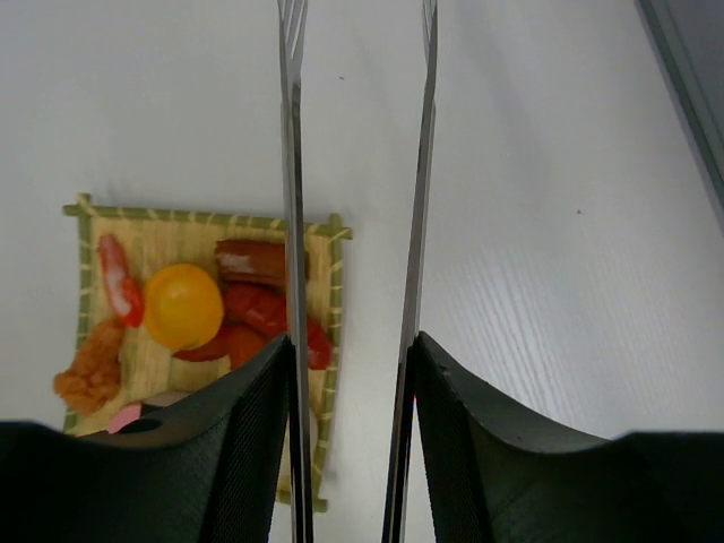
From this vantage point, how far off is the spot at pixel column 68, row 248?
36.5 cm

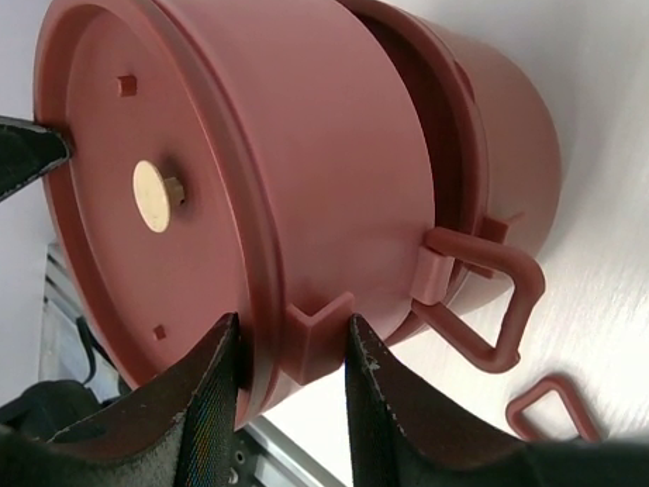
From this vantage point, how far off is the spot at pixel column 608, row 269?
24.6 cm

